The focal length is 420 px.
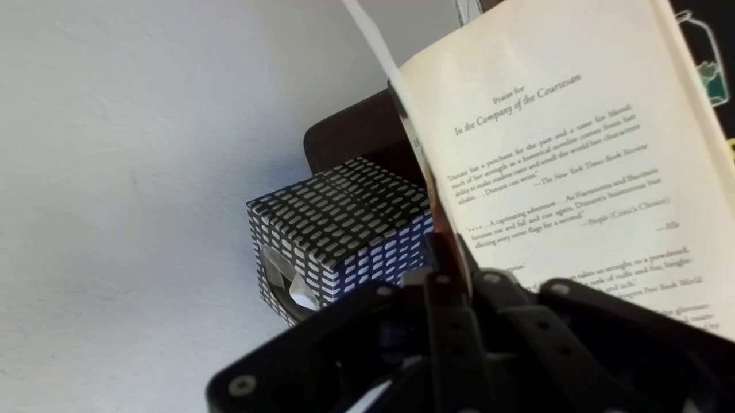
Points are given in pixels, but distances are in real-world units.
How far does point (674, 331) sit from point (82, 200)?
63.0cm

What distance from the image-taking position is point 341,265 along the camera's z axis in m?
0.29

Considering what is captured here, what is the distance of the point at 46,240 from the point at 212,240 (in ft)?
0.68

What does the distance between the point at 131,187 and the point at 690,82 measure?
0.62 metres

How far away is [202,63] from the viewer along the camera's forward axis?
65.1cm

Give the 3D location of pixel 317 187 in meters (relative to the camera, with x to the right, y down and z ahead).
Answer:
(-0.047, -0.020, 0.374)

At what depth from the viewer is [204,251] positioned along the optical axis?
25.62 inches

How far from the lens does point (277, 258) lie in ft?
1.15

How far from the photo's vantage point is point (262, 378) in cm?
8.7

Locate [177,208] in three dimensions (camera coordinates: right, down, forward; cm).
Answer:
(-28.6, -0.2, 62.4)

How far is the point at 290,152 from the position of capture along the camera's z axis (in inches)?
29.45

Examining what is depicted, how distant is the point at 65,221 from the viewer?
1.746 feet

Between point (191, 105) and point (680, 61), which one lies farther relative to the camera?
point (191, 105)

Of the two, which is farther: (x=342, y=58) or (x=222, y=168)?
(x=342, y=58)

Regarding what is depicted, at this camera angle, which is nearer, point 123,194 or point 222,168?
point 123,194

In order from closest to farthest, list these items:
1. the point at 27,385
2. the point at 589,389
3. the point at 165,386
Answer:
the point at 589,389, the point at 27,385, the point at 165,386

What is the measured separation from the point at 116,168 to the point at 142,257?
127 millimetres

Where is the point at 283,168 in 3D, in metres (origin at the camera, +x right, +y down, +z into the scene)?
(-0.153, -0.073, 0.738)

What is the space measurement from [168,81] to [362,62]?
383 millimetres

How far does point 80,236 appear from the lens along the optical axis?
21.35 inches

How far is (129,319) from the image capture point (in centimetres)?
58.0

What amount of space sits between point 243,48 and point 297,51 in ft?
0.34

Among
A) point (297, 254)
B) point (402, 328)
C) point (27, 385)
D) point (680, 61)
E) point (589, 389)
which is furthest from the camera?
point (27, 385)
